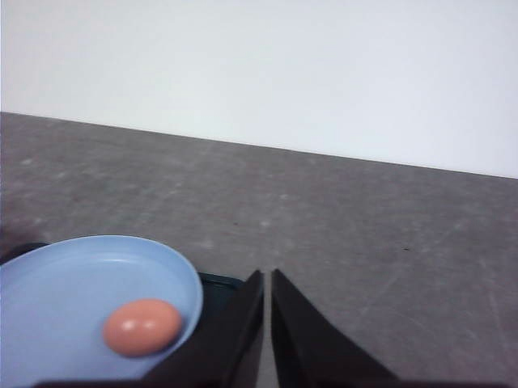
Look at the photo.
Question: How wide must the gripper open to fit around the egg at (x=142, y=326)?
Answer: 0.042m

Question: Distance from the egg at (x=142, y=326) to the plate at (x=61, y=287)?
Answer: 0.123m

